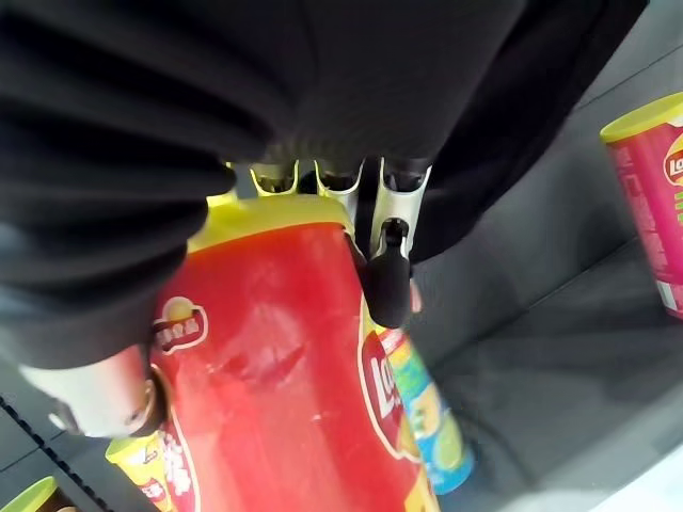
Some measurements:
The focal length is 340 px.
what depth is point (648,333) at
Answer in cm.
33cm

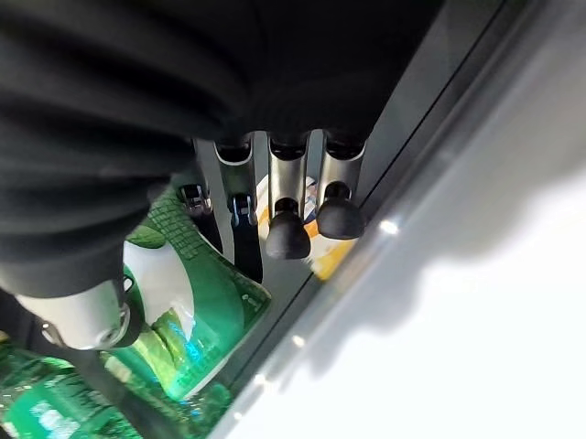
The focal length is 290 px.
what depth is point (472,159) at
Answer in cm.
17cm

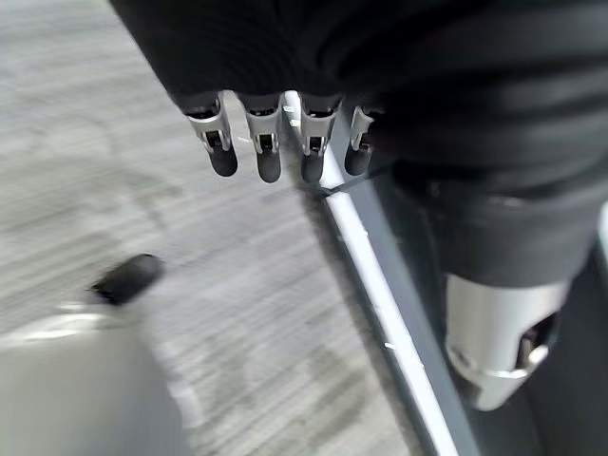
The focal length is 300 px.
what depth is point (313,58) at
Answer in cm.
6cm

